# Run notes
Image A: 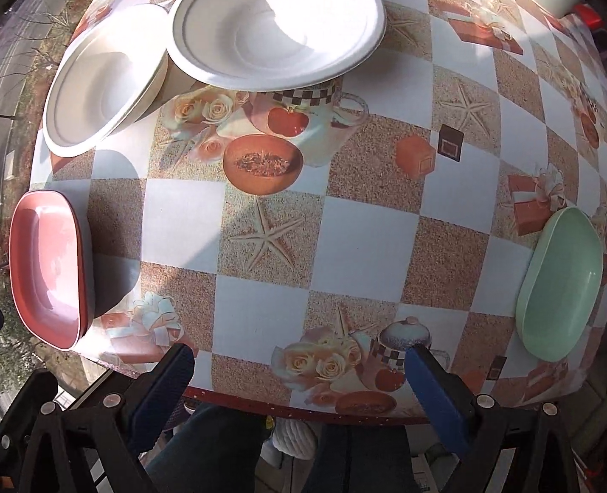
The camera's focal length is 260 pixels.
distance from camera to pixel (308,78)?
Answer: 4.4 inches.
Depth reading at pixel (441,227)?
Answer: 6.7 inches.
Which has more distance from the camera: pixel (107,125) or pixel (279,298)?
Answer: Pixel (279,298).
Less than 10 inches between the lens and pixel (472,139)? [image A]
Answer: Yep.
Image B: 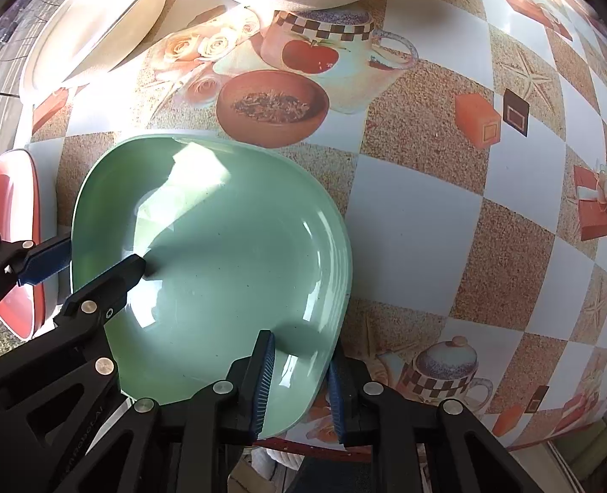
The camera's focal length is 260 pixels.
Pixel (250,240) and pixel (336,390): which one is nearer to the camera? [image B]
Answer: Pixel (336,390).
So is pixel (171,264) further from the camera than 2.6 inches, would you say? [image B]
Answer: Yep.
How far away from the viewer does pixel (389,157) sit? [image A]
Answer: 6.4 inches.
